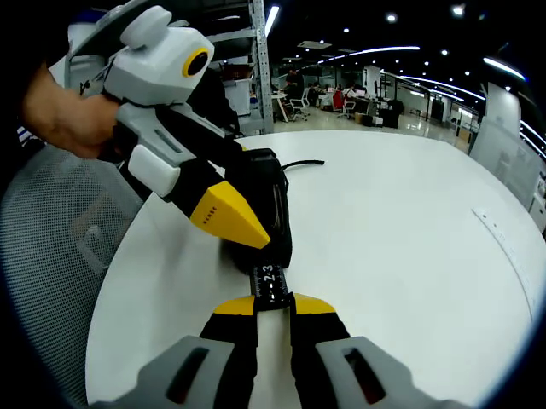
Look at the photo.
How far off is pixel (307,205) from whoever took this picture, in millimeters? 219
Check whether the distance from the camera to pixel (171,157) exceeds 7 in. No.
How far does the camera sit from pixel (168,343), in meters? 0.094
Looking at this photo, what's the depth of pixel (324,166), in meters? 0.304
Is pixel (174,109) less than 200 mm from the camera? Yes.
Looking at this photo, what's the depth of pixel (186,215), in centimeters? 9.7
